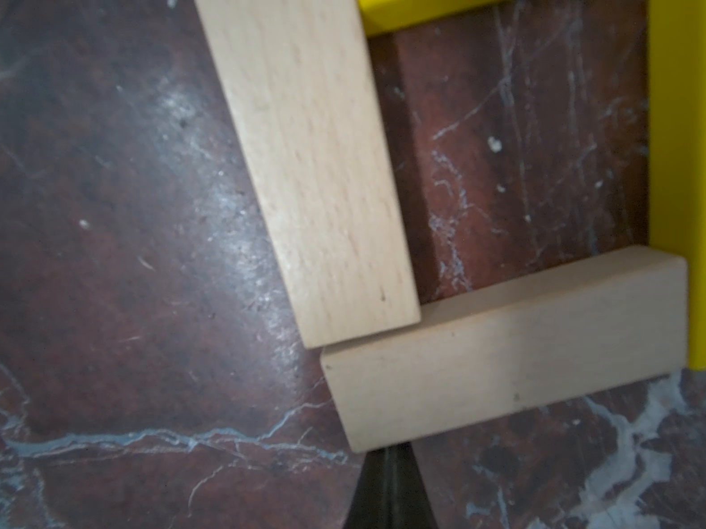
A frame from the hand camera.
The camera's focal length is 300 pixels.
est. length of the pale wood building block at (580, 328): 3.5 inches
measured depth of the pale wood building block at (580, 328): 2.9 inches
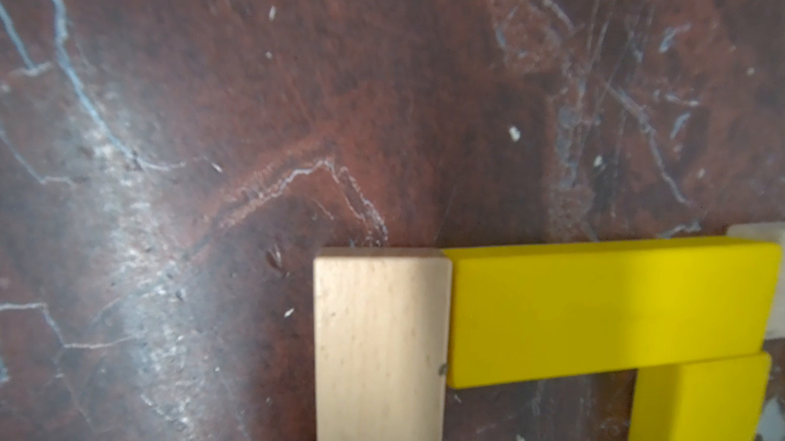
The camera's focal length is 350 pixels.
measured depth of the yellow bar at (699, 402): 3.8 inches
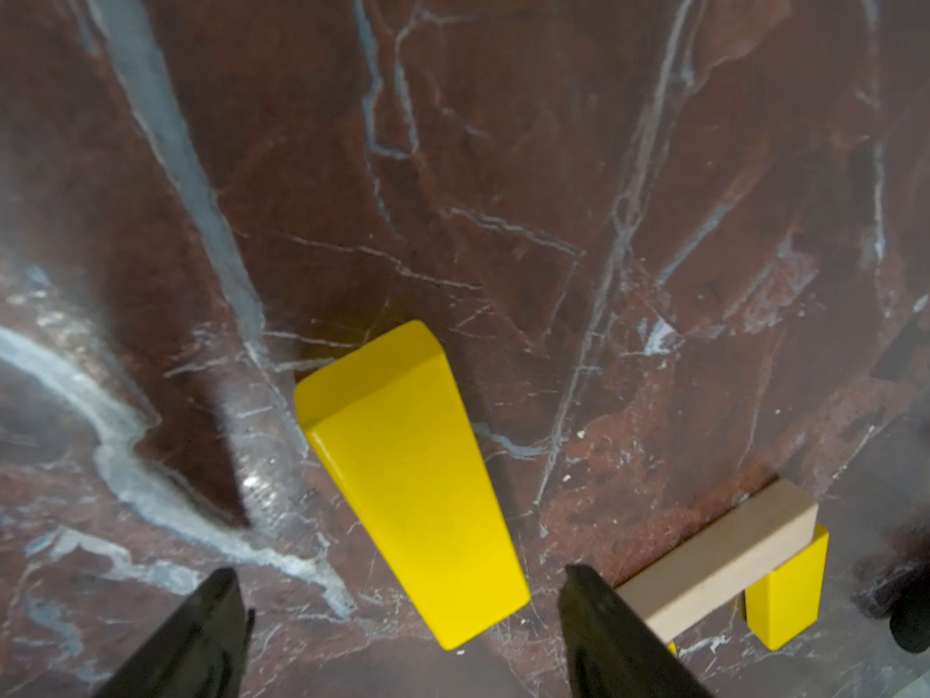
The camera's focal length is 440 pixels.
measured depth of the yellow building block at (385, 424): 3.3 inches
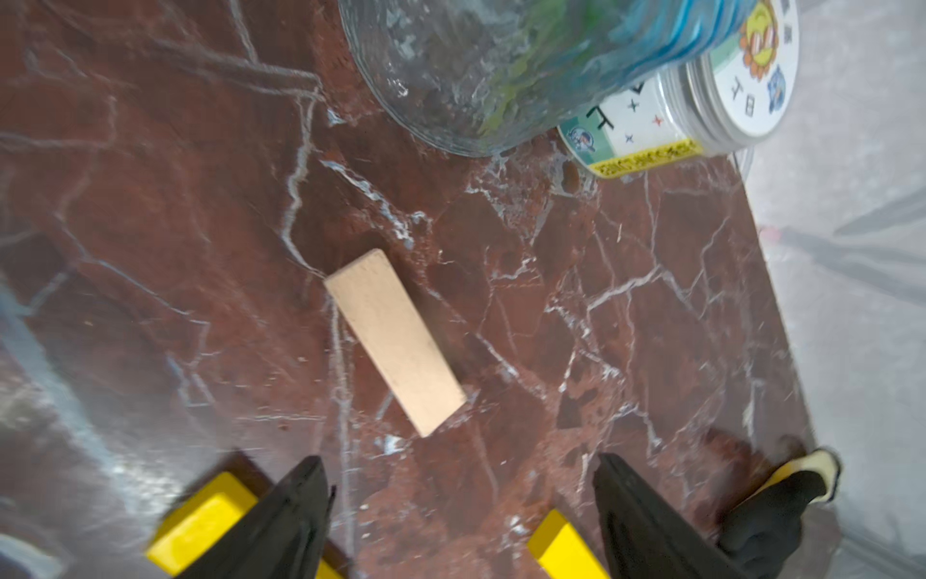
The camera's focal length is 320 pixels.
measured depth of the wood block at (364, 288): 5.9 inches
